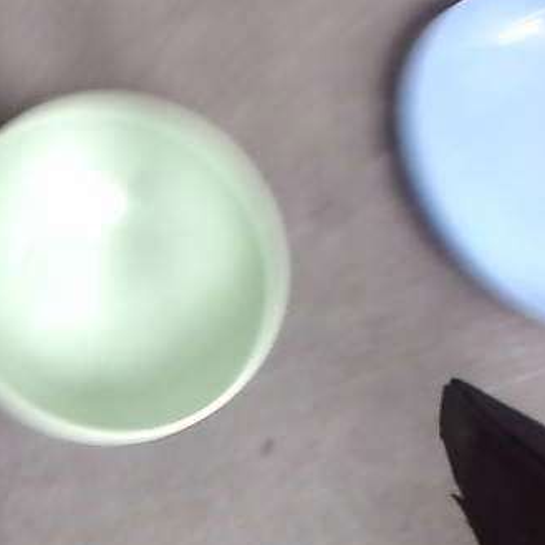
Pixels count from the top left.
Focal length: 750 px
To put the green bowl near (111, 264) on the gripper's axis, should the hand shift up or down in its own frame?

down

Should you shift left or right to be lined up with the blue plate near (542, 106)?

right

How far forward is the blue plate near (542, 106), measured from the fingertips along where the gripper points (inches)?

12.7 inches

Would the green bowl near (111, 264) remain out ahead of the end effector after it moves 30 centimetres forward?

nope

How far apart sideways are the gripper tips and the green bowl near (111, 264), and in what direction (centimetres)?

2.6 centimetres to the left

